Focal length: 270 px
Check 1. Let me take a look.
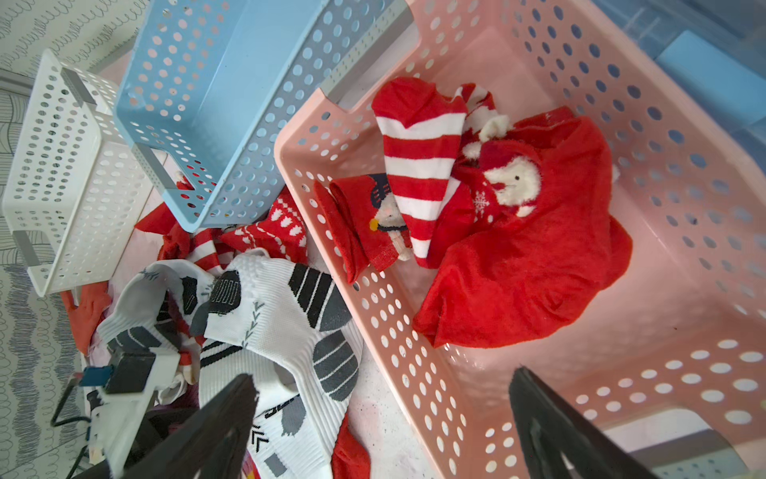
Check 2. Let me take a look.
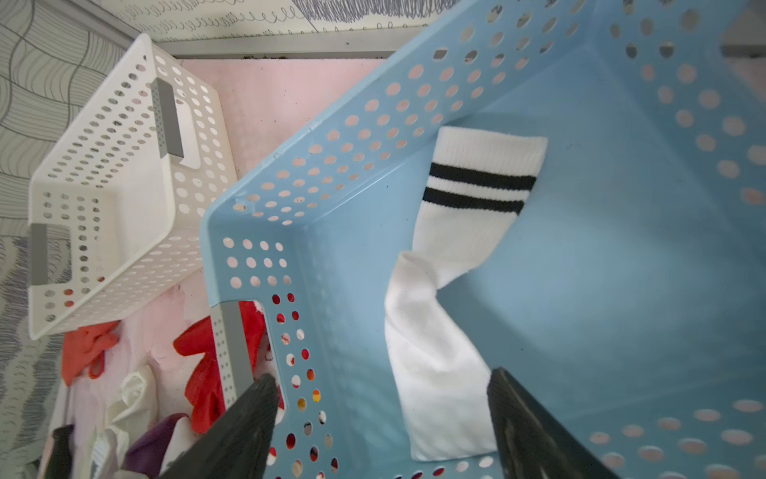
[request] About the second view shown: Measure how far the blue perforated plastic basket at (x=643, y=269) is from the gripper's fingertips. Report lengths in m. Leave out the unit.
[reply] 0.161
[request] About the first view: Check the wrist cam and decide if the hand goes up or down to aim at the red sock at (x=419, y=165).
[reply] up
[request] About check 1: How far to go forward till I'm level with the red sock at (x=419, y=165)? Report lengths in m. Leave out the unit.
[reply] 0.134
